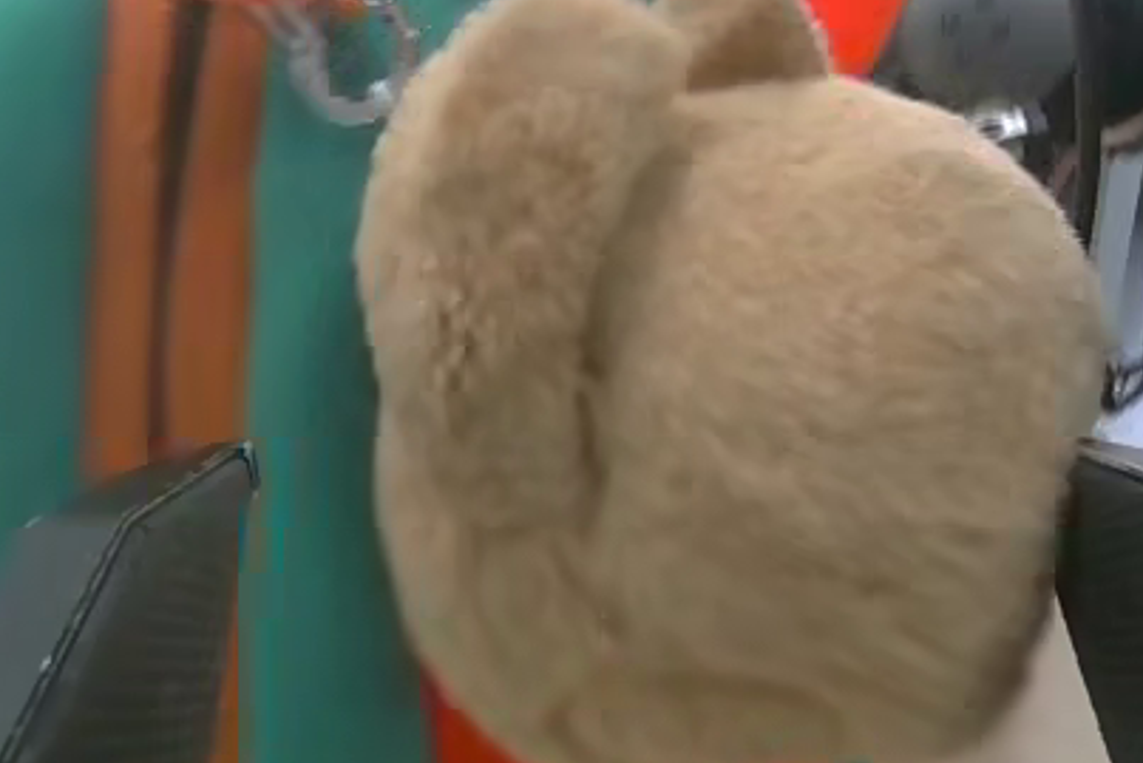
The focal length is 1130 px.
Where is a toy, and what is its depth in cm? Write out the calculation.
Location: (738, 333)
Edges: (375, 453), (1095, 281)
Size in pixels = sqrt((1095 - 375)^2 + (453 - 281)^2) = 740 px
Real size ≈ 6.2 cm
Depth = focal length * real size / size in pixels = 1130 * 6.2 / 740 = 9.5 cm
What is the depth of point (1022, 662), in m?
0.090
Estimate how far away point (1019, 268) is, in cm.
8.9
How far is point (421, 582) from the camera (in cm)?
9.5
